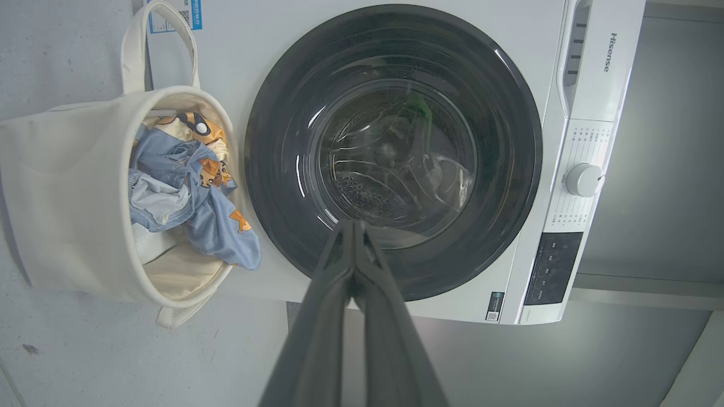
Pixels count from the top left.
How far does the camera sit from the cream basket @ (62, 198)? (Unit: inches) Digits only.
11.8
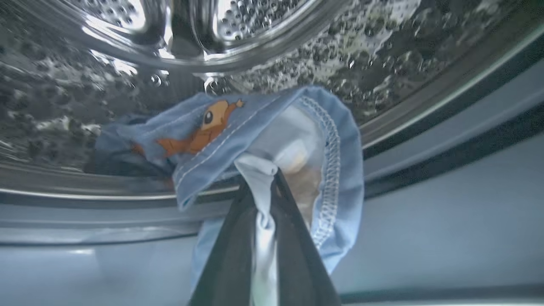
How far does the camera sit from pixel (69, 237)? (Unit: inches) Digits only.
5.3
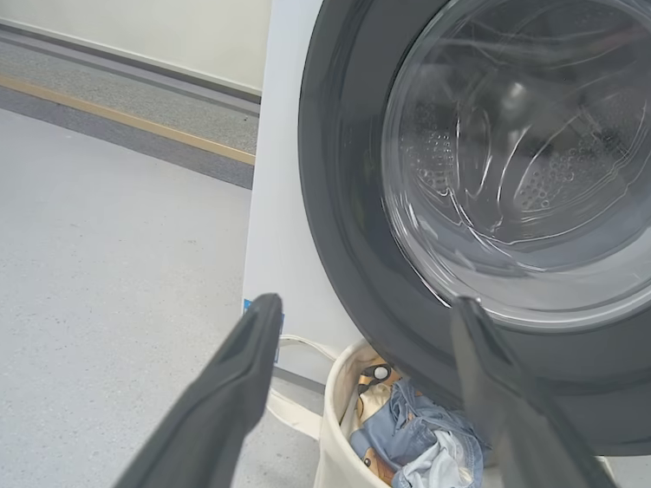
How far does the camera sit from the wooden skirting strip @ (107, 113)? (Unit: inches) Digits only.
56.6
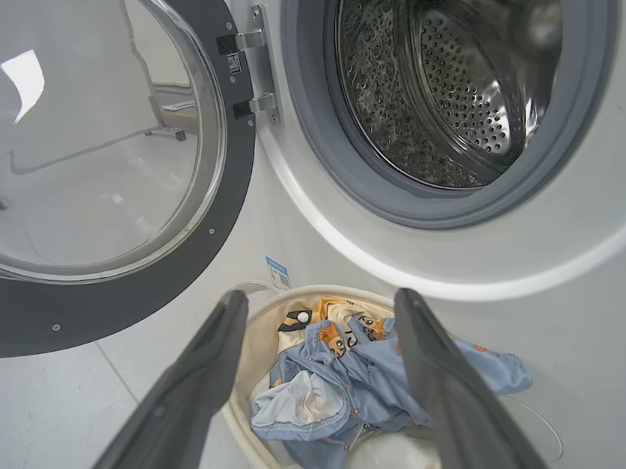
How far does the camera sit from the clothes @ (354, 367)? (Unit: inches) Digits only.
16.1
